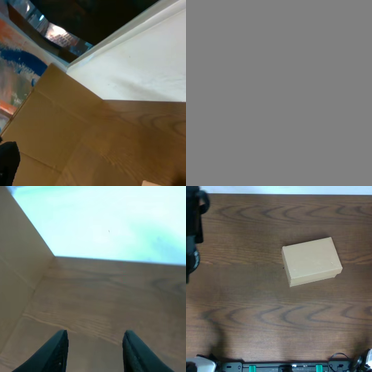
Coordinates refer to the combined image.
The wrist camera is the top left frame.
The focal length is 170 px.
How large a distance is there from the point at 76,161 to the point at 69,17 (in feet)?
2.853

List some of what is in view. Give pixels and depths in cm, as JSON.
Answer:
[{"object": "tan cardboard panel", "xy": [53, 119], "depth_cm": 118.3}, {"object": "white wall", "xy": [182, 57], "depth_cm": 43.6}]

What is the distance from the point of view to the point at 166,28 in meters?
0.386

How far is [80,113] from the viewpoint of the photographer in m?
1.258

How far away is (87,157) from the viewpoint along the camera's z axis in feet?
3.325

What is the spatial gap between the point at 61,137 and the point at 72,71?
47.8cm

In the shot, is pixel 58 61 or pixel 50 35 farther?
pixel 58 61

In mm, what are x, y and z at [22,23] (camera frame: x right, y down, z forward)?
(-462, -460, 1115)

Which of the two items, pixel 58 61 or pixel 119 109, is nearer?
pixel 119 109

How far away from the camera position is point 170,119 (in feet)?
2.152

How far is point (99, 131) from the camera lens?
1.067 m

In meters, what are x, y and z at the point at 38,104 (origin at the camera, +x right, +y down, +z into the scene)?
(-0.368, 0.075, 1.149)

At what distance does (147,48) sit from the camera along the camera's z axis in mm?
484

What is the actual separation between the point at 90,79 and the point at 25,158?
2.215 ft

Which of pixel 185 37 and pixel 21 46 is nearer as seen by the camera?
pixel 185 37

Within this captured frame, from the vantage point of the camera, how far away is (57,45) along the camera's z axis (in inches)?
46.41

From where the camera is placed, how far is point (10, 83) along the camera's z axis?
1.091 meters

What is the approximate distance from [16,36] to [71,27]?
1.449 ft
